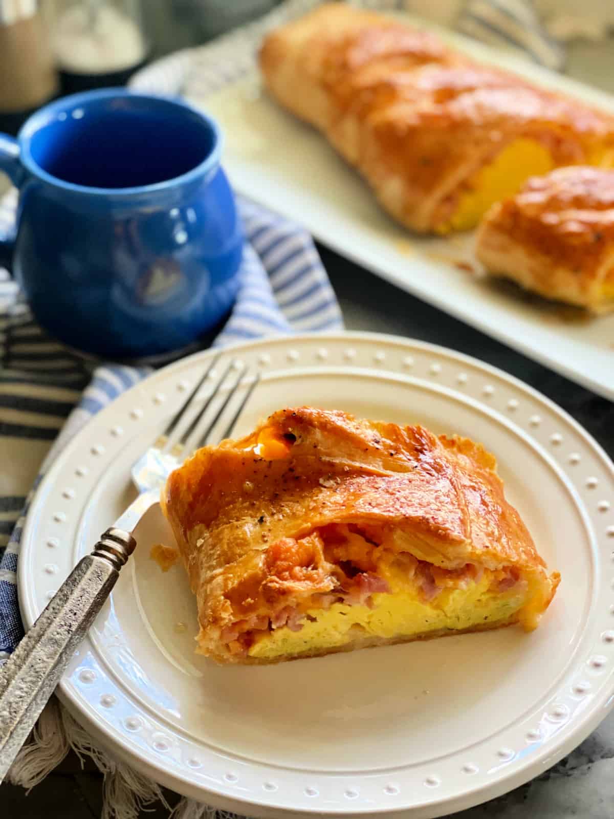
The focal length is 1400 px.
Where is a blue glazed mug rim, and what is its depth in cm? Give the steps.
Position in the image: (114, 192)
Edge pixels: (16, 140), (221, 148)
Apparent size = sqrt((221 - 16)**2 + (148 - 140)**2) = 205 px
Real size ~ 8.0 cm
Distance = focal length * real size / apparent size = 1400 * 8.0 / 205 = 54.6 cm
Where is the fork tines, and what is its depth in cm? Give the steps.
Position in the image: (217, 408)
Edge pixels: (173, 450), (246, 364)
Apparent size = sqrt((246 - 173)**2 + (450 - 364)**2) = 113 px
Real size ~ 4.3 cm
Distance = focal length * real size / apparent size = 1400 * 4.3 / 113 = 53.3 cm
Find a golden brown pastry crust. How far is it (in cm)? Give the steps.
Position in the image: (326, 492)
Edge pixels: (172, 525), (503, 495)
Apparent size = sqrt((503 - 172)**2 + (525 - 495)**2) = 332 px
Real size ~ 10.9 cm
Distance = focal length * real size / apparent size = 1400 * 10.9 / 332 = 46.0 cm
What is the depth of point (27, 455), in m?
0.53
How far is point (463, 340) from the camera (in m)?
0.61
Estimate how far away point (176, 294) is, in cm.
54.6
